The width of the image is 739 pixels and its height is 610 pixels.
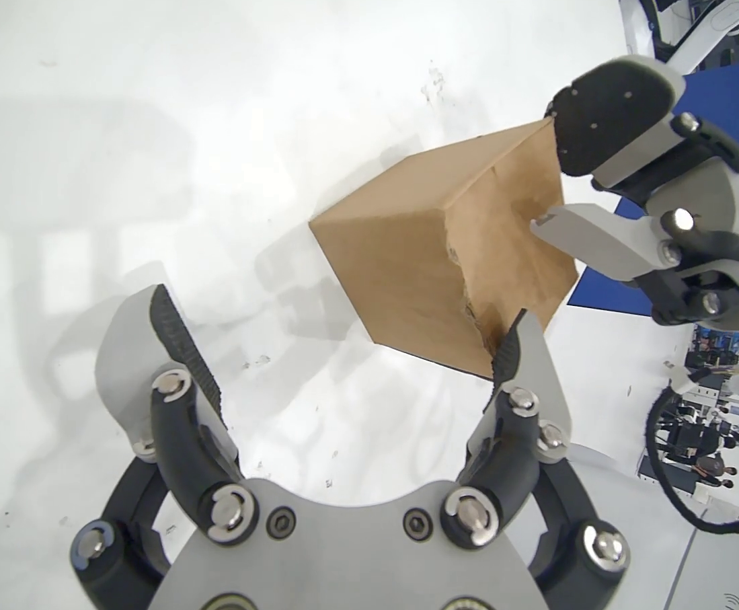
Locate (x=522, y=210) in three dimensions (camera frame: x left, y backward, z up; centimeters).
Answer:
(-6.0, -12.9, 3.7)

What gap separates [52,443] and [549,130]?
0.223m

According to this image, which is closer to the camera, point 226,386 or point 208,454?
point 208,454

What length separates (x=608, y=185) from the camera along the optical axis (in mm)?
167

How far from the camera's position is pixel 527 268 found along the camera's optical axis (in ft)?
0.447

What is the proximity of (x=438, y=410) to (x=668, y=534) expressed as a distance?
0.269 metres

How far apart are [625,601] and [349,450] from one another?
28.9 cm

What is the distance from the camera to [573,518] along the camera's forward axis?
0.237 feet

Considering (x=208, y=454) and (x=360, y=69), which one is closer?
(x=208, y=454)

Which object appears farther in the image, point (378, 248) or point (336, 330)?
point (336, 330)

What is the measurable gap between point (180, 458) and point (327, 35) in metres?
0.179

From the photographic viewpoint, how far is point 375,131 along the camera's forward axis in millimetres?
170

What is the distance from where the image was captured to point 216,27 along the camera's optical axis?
0.114m

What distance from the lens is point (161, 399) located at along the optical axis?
72mm

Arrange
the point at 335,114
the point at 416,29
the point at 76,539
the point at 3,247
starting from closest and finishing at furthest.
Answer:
1. the point at 76,539
2. the point at 3,247
3. the point at 335,114
4. the point at 416,29

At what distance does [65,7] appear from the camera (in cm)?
8.4

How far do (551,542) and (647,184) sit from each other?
169mm

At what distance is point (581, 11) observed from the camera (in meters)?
0.305

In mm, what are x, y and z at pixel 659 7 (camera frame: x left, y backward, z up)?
(-1649, -1644, 1676)

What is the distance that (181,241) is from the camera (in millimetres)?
119

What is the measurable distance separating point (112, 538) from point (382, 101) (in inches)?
7.99

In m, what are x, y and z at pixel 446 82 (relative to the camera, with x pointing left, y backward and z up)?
(-0.049, -0.199, 0.140)

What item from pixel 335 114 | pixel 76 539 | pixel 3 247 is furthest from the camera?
pixel 335 114
